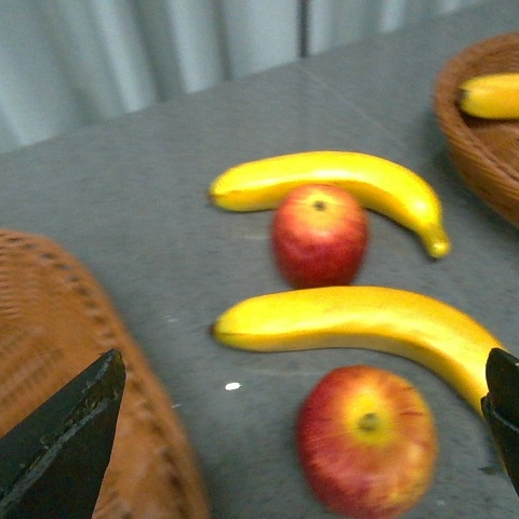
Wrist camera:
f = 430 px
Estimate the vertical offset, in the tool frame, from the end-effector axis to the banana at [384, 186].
Down: 4.2 cm
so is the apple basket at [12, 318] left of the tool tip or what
Yes
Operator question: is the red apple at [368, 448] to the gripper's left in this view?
No
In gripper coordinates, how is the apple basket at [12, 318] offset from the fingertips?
Left: 17.7 cm, down: 10.9 cm, forward: 16.0 cm
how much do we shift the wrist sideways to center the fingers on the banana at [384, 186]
Right: 8.8 cm
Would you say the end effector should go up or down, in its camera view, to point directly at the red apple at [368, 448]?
Down
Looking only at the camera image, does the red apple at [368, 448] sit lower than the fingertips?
Yes
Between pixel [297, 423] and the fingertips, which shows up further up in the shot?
The fingertips
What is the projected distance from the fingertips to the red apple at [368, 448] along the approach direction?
Around 4.7 cm
